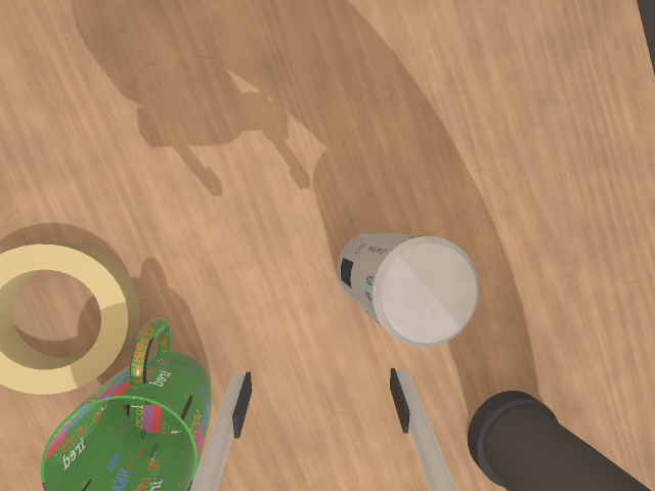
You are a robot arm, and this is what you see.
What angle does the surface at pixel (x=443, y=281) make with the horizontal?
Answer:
0°
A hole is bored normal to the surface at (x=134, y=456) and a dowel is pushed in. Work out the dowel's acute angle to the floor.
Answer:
6°
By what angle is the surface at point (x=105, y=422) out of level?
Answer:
83°
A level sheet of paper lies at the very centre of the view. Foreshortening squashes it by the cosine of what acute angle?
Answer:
10°
